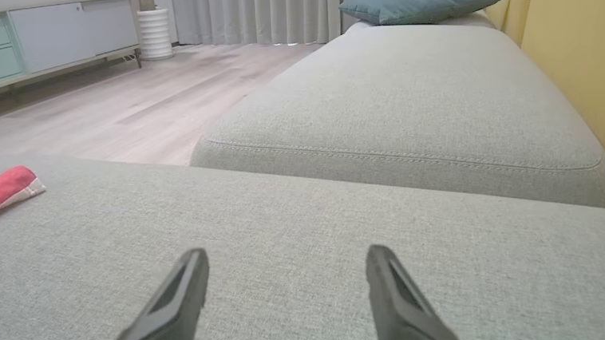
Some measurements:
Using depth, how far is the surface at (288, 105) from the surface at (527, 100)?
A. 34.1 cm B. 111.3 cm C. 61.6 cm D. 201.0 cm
A.
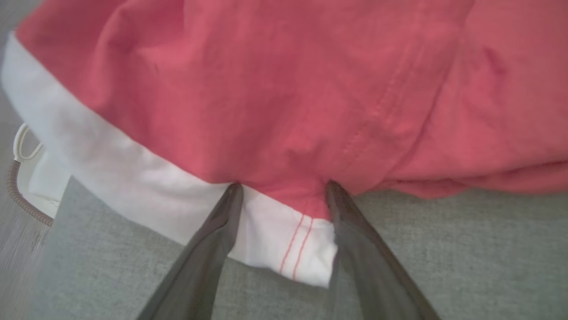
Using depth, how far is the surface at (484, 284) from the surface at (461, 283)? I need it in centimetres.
0.9 cm.
